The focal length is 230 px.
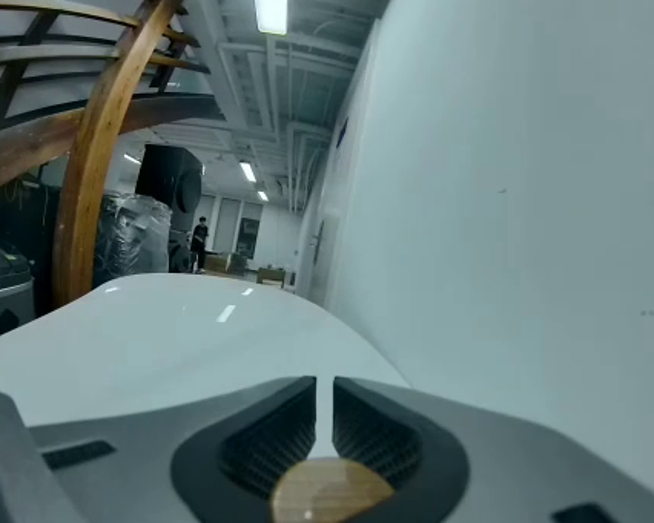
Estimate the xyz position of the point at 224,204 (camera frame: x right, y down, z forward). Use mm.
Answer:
(-1324, -745, 2864)

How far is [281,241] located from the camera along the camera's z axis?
293.1cm

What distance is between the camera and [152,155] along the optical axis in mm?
1533

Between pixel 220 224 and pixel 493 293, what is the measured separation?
3.150 meters

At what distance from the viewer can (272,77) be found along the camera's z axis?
1219mm

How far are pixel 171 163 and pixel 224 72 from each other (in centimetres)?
79.6

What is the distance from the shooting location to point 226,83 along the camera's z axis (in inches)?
51.28

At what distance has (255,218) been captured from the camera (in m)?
2.888

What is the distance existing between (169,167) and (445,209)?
1.990m

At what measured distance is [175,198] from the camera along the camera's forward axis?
1.620 meters

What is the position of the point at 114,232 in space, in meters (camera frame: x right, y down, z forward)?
(-1.071, -0.158, 0.940)

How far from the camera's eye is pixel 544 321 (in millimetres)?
140

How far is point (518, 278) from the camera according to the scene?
6.86 inches

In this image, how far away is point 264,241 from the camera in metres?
2.923

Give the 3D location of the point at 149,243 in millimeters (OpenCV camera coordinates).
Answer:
(-1012, -113, 1151)
